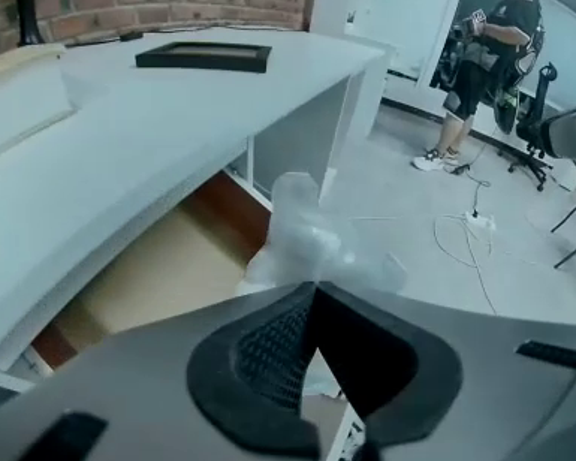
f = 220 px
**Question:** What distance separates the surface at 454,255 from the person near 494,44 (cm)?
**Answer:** 134.5 cm.

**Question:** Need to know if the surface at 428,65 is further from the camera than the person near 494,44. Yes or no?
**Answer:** Yes.

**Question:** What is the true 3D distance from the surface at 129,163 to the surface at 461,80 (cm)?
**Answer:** 179.1 cm.

